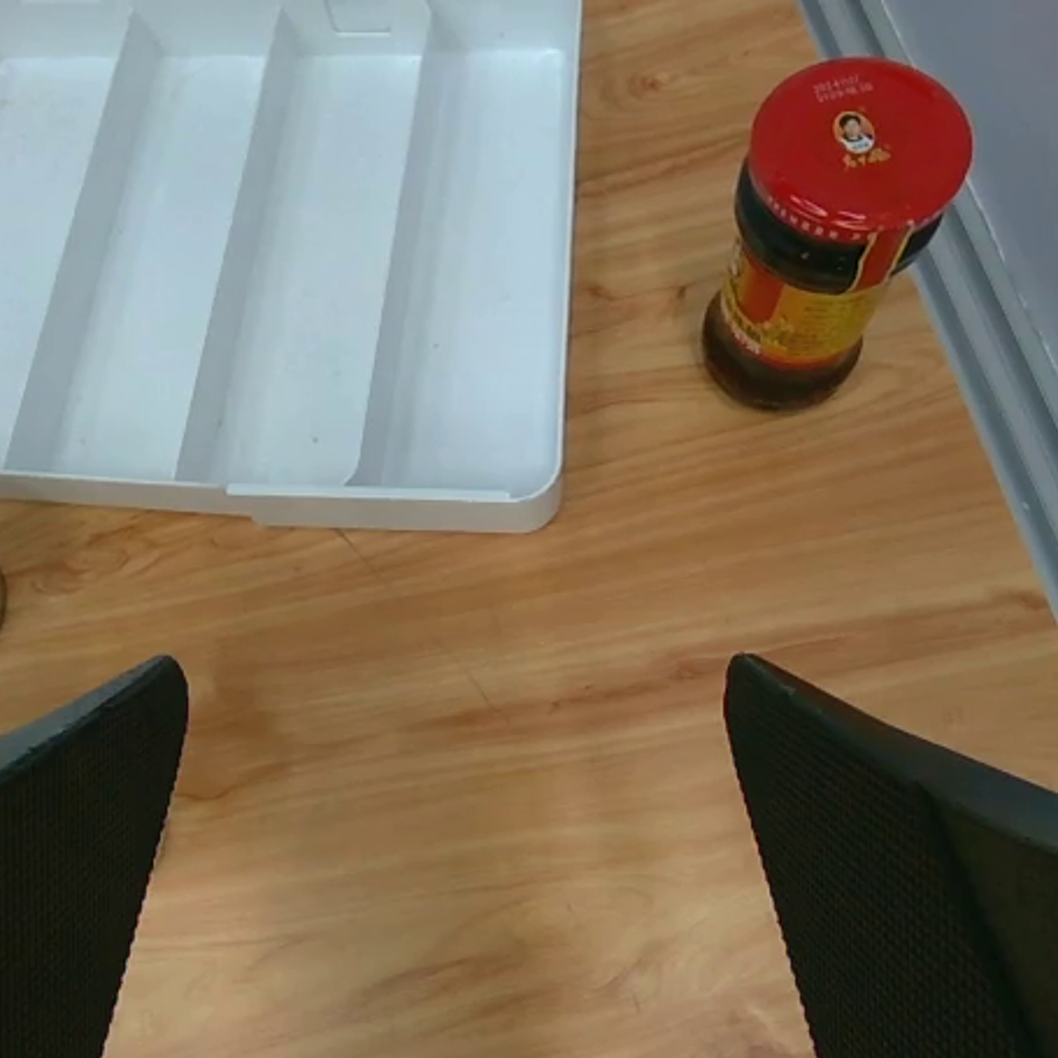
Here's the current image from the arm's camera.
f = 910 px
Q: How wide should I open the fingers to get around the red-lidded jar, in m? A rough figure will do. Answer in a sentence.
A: The red-lidded jar is roughly 0.06 m across.
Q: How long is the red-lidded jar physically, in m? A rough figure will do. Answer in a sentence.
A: Along its longest axis, the red-lidded jar measures 0.13 m.
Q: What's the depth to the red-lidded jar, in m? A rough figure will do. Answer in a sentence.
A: The red-lidded jar sits 0.28 m from the camera.
